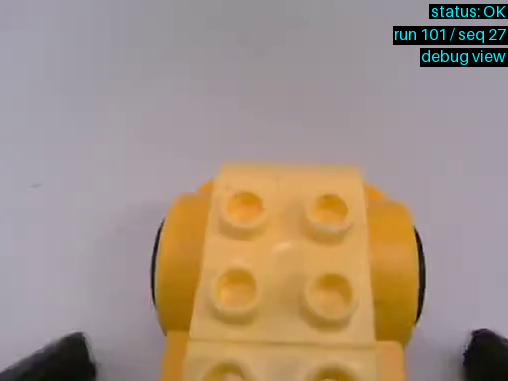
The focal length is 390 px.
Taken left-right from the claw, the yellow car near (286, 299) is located 0.1 cm to the right.
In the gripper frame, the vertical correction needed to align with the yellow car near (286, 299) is 2.7 cm up.
